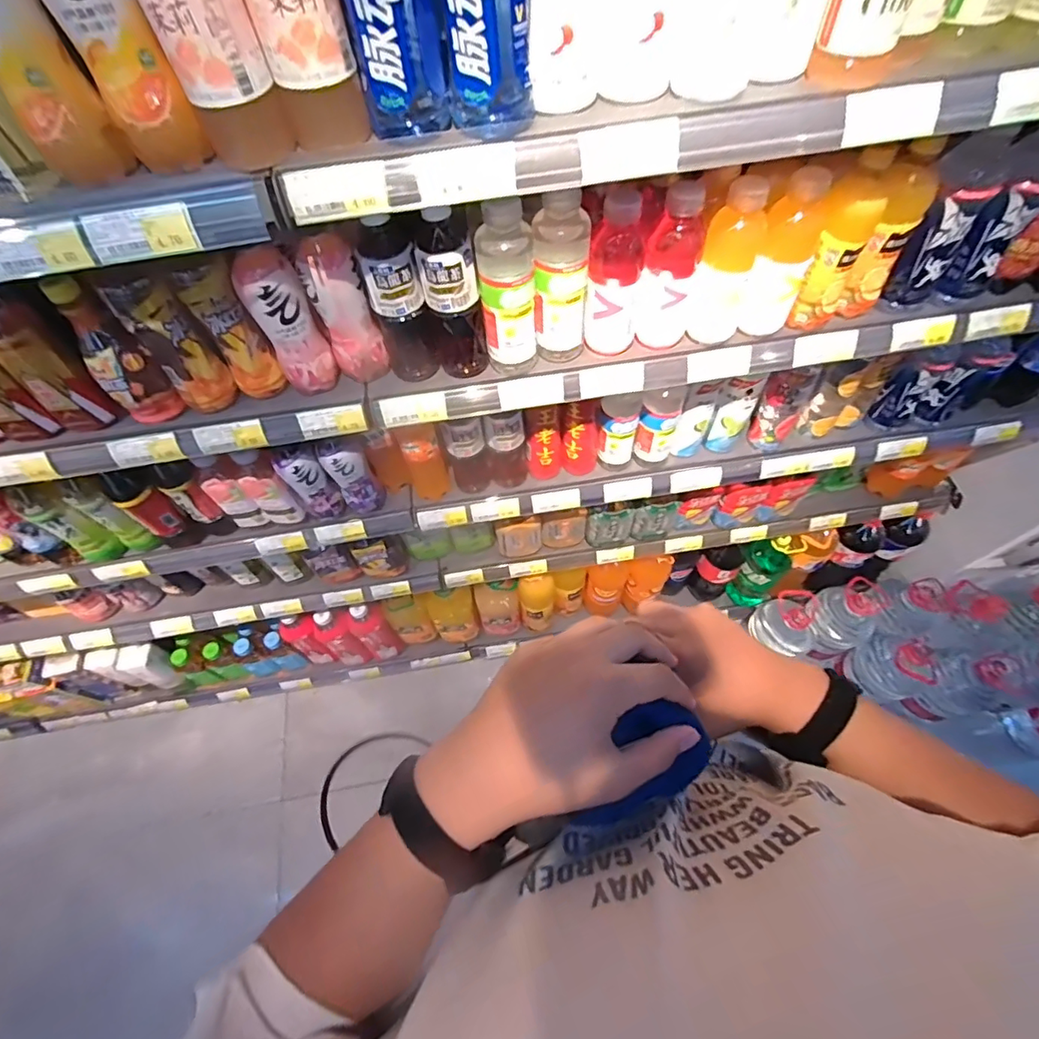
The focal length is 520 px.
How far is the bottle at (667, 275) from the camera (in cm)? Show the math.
Edges: (688, 179), (653, 349)
True size ≈ 20.8 cm
Size in pixels = √((688 - 653)² + (349 - 179)²) = 174 px
Depth = focal length × true size / size in pixels = 520 × 20.8 / 174 = 62.2 cm
